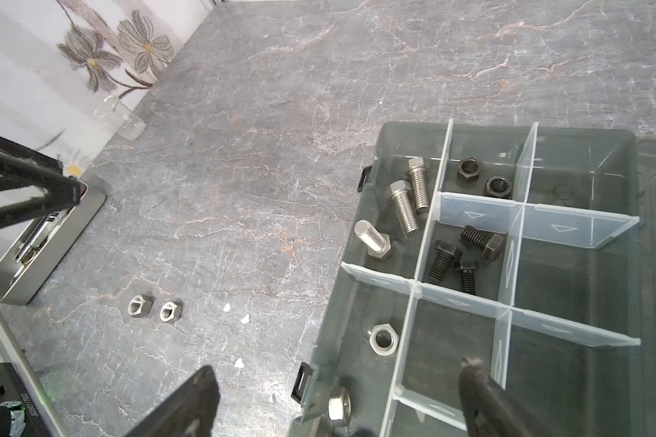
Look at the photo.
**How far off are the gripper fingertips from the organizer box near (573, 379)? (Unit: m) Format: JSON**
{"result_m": 0.204}

